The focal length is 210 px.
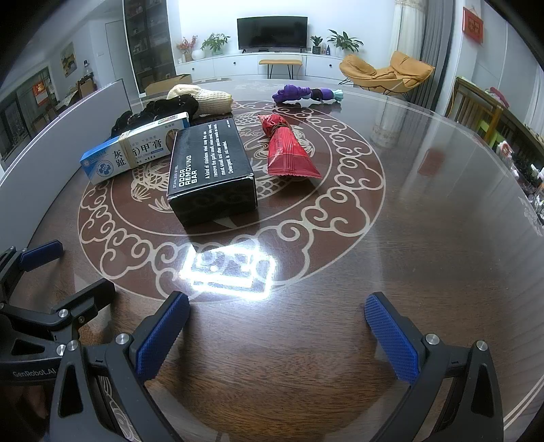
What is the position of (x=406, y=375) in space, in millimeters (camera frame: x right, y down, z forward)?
(50, 54, 54)

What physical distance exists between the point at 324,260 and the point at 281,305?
0.041 meters

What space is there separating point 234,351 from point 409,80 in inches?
86.18

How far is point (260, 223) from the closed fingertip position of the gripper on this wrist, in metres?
0.050

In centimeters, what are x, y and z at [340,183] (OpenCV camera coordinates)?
(5.8, -4.4, 17.7)

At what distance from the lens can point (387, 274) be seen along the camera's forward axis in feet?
0.411

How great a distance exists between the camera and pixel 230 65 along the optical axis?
2.004 metres

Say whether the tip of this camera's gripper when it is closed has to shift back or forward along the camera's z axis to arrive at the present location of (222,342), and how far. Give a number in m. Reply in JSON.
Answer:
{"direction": "back", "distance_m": 0.026}

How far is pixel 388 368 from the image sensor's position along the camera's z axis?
90mm

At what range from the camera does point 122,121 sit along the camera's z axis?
218mm

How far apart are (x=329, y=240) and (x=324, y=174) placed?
73mm

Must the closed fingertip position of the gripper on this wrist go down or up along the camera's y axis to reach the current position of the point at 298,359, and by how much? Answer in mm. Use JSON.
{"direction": "down", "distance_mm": 32}

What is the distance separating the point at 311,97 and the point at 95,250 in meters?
0.355

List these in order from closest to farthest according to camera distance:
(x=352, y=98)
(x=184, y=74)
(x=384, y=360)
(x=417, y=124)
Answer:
(x=384, y=360)
(x=417, y=124)
(x=352, y=98)
(x=184, y=74)

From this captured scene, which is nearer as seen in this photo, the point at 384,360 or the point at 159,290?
the point at 384,360

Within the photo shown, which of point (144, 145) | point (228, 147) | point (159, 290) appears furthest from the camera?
point (144, 145)

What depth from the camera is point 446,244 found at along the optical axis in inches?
5.41

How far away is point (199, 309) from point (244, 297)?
29mm

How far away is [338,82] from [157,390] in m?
2.851

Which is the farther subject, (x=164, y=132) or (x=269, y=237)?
(x=164, y=132)

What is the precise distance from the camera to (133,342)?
0.061 m

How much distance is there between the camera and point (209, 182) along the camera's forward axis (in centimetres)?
12.4

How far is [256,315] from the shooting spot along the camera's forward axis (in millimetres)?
113

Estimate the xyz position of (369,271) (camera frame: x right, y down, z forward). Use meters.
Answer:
(0.063, 0.025, 0.128)

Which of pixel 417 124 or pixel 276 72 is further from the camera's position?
pixel 276 72

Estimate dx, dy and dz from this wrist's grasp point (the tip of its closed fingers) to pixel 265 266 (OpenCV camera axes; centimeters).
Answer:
(-0.7, -1.5, 0.2)

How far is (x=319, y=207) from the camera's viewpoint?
160 millimetres
